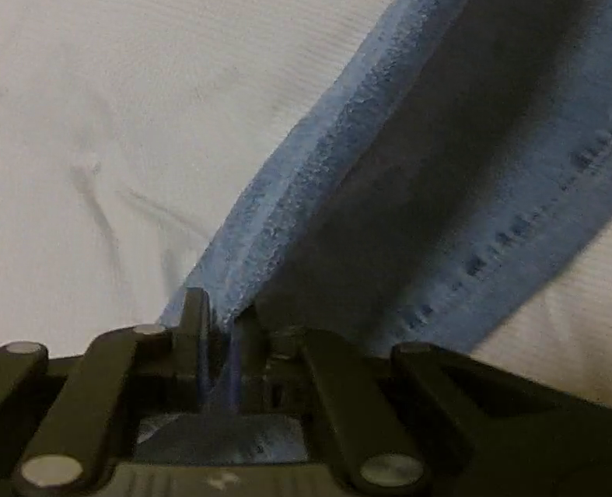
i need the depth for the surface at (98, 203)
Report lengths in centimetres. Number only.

26.5

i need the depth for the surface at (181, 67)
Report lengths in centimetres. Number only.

27.0

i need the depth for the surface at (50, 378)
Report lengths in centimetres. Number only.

8.9

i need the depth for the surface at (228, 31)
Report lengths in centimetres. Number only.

26.8

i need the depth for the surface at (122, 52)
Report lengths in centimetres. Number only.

27.5

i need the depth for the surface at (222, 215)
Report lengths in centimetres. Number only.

25.8

